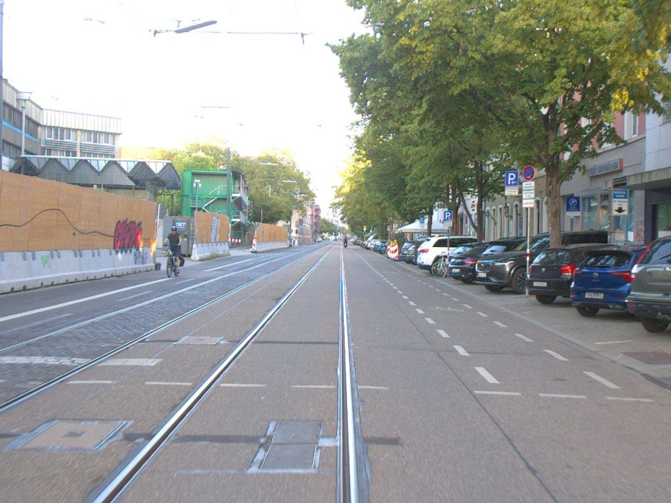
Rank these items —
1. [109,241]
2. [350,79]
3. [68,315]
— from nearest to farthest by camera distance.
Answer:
[68,315] → [350,79] → [109,241]

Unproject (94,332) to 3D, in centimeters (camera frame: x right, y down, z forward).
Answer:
(-376, 120, 1221)

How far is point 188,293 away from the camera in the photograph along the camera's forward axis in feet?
67.3

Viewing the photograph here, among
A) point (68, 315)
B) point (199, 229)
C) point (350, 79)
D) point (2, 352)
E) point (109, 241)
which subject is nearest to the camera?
point (2, 352)

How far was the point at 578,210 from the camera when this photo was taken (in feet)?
111

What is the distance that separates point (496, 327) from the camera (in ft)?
47.1

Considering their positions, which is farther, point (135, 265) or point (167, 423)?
point (135, 265)

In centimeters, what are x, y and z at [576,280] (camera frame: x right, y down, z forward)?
(510, 58, 1606)

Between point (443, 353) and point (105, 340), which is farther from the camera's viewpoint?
point (105, 340)

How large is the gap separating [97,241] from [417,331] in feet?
59.0

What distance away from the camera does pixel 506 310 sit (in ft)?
59.5

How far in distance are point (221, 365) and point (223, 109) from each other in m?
32.1

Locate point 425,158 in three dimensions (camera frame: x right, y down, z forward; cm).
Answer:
(405, -398, 3445)

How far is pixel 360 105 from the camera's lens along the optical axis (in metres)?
23.4

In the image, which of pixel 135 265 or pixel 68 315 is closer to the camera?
pixel 68 315

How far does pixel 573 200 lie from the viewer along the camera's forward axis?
112 ft

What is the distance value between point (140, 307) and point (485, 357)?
28.4 feet

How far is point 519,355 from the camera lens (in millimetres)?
10969

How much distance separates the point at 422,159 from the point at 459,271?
840 cm

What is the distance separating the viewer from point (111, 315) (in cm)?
1491

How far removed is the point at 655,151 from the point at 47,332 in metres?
21.0

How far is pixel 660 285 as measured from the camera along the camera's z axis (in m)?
12.3

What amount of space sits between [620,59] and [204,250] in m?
39.6
